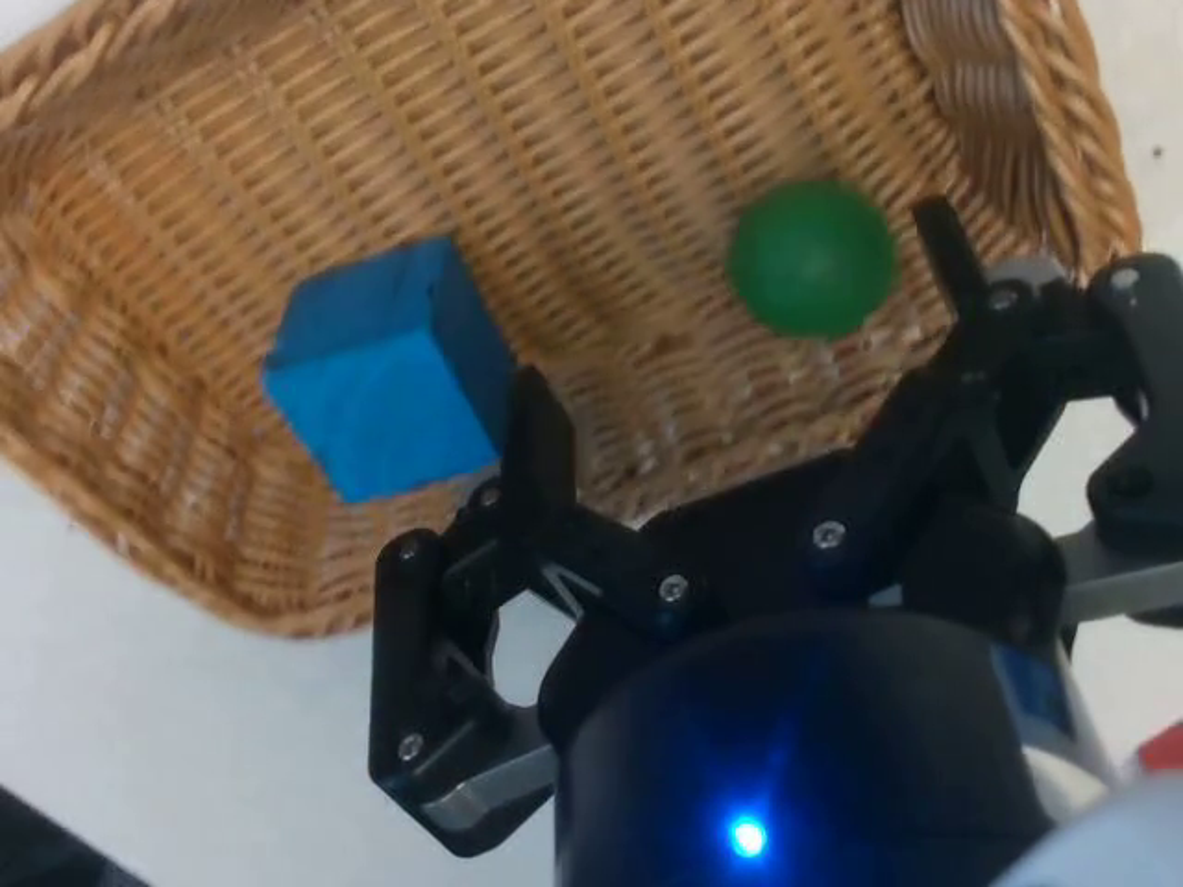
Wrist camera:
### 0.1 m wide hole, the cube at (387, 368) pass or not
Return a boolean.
True

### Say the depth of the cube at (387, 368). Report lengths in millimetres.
291

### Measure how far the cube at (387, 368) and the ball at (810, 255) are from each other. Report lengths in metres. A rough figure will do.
0.11

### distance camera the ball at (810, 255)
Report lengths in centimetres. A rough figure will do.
29

